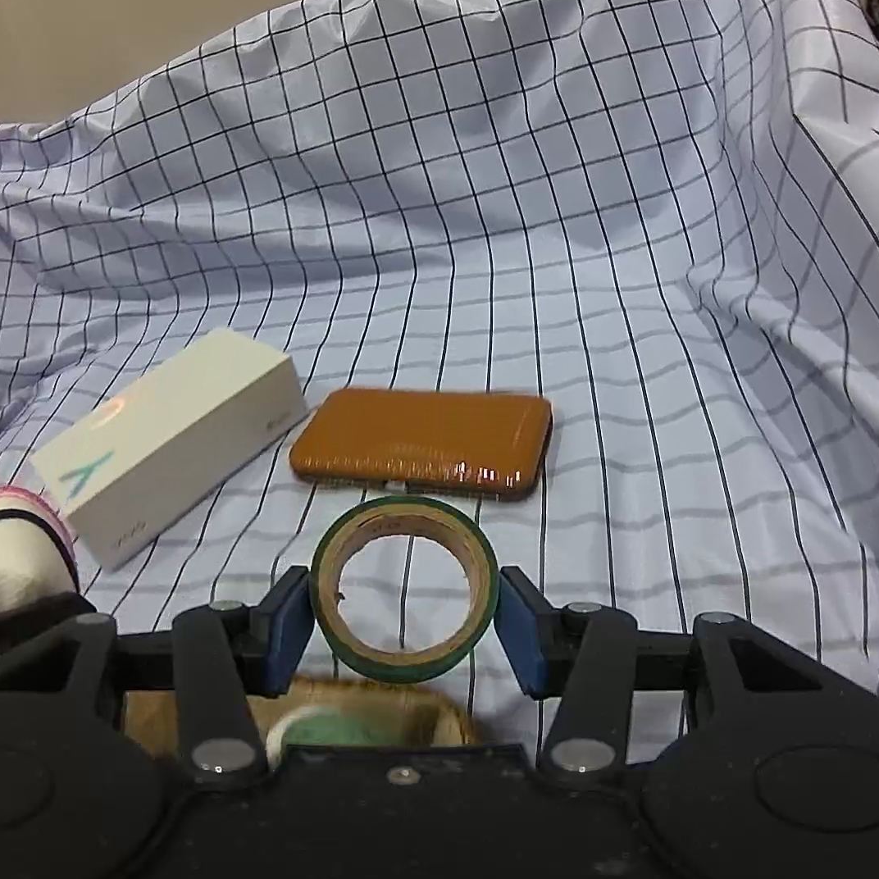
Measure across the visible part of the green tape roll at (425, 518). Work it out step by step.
True size ≈ 3.9 cm
Edges: (404, 496), (404, 682)
Size in the image = 682 - 496 = 186 px
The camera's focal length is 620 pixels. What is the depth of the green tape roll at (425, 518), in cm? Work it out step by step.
Distance from the camera = focal length × true size / size in the image = 620 × 3.9 / 186 = 13.0 cm
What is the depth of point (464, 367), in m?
0.435
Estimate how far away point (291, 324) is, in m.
0.540
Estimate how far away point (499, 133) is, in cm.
49.2
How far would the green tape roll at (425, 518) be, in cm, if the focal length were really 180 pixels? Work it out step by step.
Distance from the camera = focal length × true size / size in the image = 180 × 3.9 / 186 = 3.8 cm
